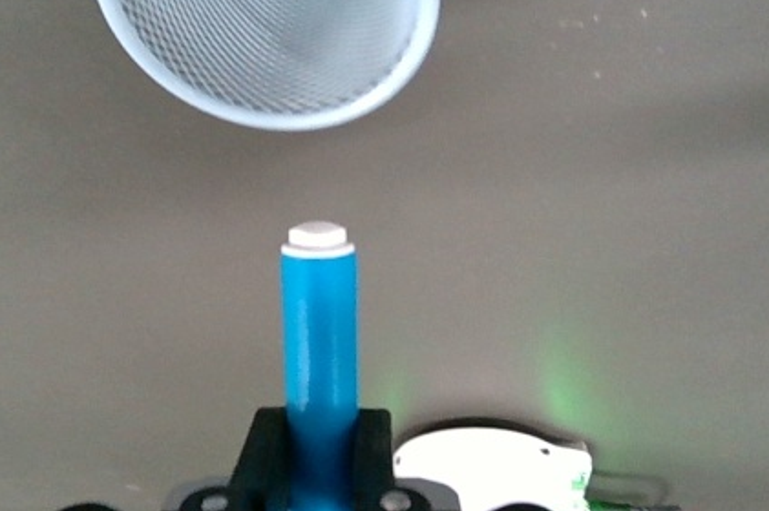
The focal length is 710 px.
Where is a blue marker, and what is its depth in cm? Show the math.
Position in the image: (318, 263)
Opposite edges: (292, 434), (352, 433)
Size in pixels = sqrt((352 - 292)^2 + (434 - 433)^2) = 60 px
Actual size ≈ 1.3 cm
Depth = focal length * actual size / size in pixels = 710 * 1.3 / 60 = 15.4 cm
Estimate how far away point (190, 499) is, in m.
0.120
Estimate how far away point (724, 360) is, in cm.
47.3
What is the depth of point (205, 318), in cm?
47.9
